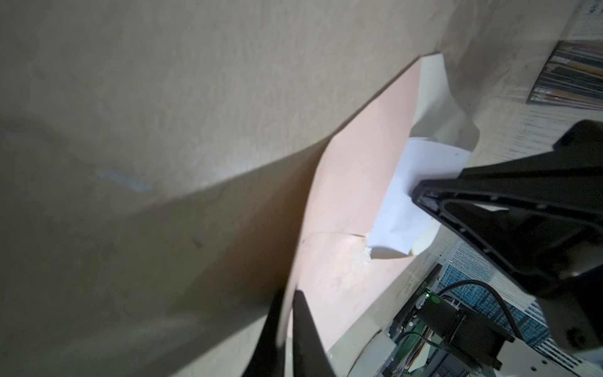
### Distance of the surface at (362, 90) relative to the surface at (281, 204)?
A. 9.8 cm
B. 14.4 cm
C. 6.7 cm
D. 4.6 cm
D.

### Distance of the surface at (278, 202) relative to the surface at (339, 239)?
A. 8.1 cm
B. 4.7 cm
B.

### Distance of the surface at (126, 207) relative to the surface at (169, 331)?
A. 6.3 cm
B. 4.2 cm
B.

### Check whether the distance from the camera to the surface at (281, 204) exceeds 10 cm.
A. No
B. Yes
A.

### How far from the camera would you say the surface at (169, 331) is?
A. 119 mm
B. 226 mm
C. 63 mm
C.

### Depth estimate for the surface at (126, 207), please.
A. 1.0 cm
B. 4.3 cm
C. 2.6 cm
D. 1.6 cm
B.

